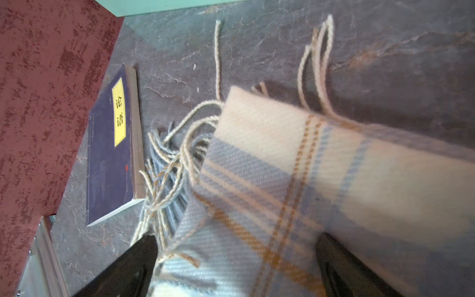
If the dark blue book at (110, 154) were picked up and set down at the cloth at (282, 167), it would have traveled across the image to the right.
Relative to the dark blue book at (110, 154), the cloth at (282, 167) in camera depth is closer.
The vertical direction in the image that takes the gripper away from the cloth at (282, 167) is down.
